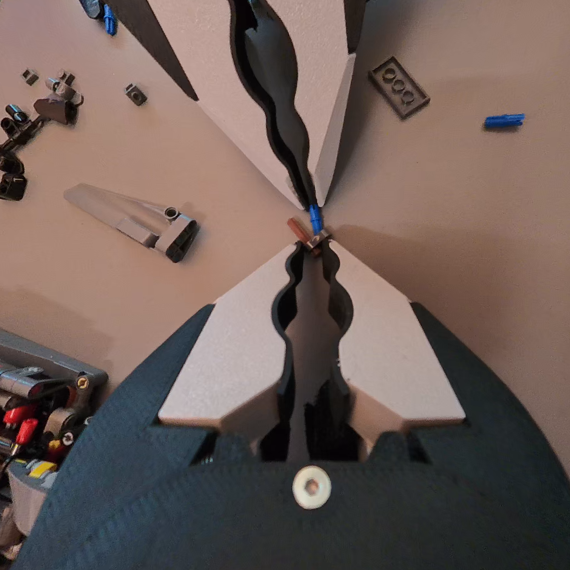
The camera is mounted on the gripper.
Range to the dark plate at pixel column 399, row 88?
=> Approximately 14.9 centimetres.
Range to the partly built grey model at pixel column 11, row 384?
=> Approximately 14.5 centimetres.
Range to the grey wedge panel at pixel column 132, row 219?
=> Approximately 17.6 centimetres.
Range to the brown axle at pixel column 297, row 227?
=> Approximately 15.2 centimetres.
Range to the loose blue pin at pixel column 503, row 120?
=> Approximately 13.0 centimetres.
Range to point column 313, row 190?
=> Approximately 14.1 centimetres.
